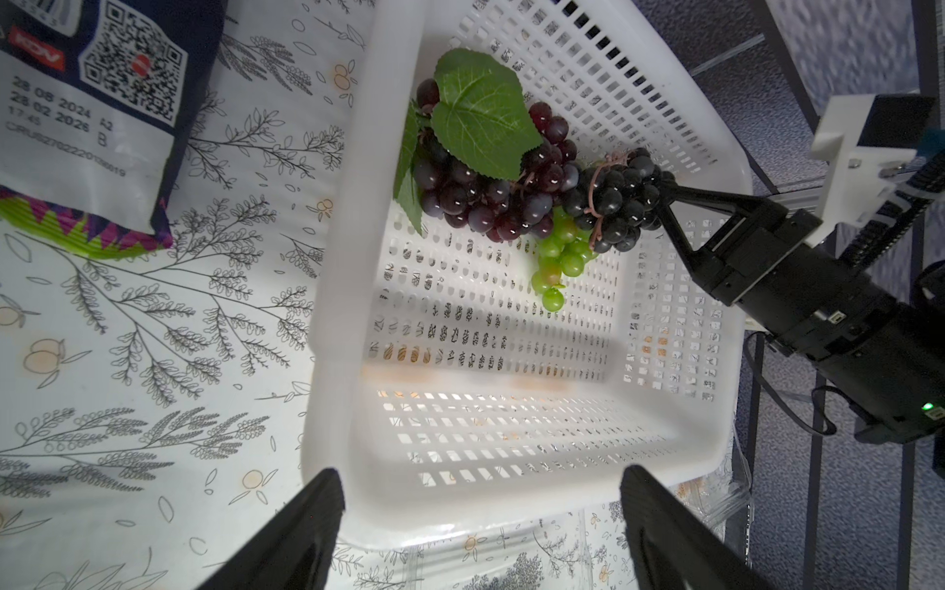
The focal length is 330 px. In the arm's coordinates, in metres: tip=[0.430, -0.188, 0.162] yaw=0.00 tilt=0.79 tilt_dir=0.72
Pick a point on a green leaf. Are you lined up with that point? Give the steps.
Green leaf: at (484, 126)
Going straight down, the gripper lands at: (343, 384)
Error right in the picture ≈ 0.058 m
Error up in the picture ≈ 0.141 m
Picture right, in the arm's axes = (cos(yaw), sin(yaw)) = (cos(0.00), sin(0.00)) = (1.000, 0.000)
Picture up, in the arm's axes = (-sin(yaw), cos(yaw)) = (0.000, 1.000)
Move = error right × picture right + error up × picture up = 0.058 × (1.000, 0.000) + 0.141 × (0.000, 1.000) = (0.058, 0.141) m
Target = tip + move = (0.430, -0.188) + (0.058, 0.141) = (0.488, -0.047) m
Distance to move = √(0.058² + 0.141²) = 0.152 m
Lined up (within 0.02 m)? 0.152 ≥ 0.02, so no
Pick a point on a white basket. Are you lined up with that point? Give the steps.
White basket: at (487, 408)
Going straight down, the gripper lands at: (343, 384)
Error right in the picture ≈ 0.085 m
Error up in the picture ≈ -0.021 m
Picture right, in the arm's axes = (cos(yaw), sin(yaw)) = (cos(0.00), sin(0.00)) = (1.000, 0.000)
Picture up, in the arm's axes = (-sin(yaw), cos(yaw)) = (0.000, 1.000)
Move = error right × picture right + error up × picture up = 0.085 × (1.000, 0.000) + (-0.021) × (0.000, 1.000) = (0.085, -0.021) m
Target = tip + move = (0.430, -0.188) + (0.085, -0.021) = (0.515, -0.209) m
Distance to move = √(0.085² + (-0.021)²) = 0.088 m
Lined up (within 0.02 m)? 0.088 ≥ 0.02, so no
